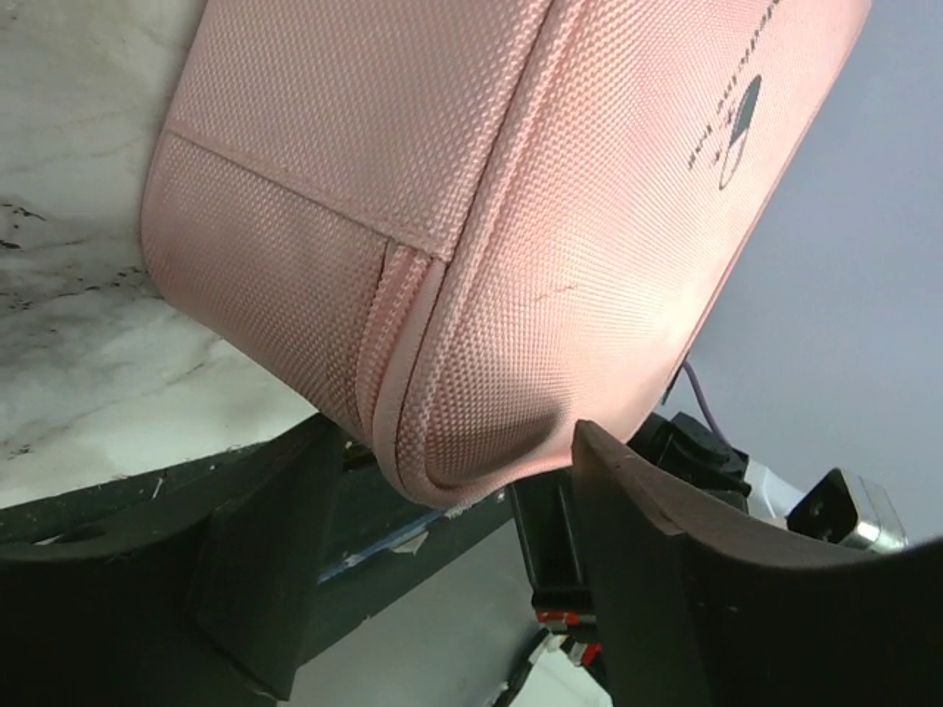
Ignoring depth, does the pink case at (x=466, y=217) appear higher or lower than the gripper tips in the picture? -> Higher.
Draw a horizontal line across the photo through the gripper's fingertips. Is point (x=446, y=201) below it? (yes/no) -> No.
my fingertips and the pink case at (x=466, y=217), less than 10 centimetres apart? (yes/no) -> Yes.
